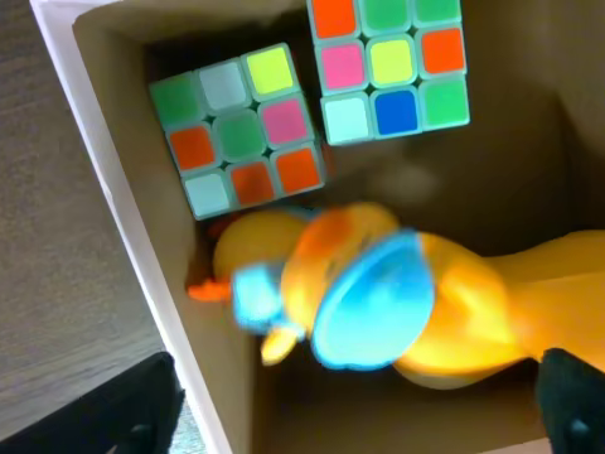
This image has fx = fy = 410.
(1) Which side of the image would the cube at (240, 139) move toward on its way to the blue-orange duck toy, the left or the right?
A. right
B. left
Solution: A
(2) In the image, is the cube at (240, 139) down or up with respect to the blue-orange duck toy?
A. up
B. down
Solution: A
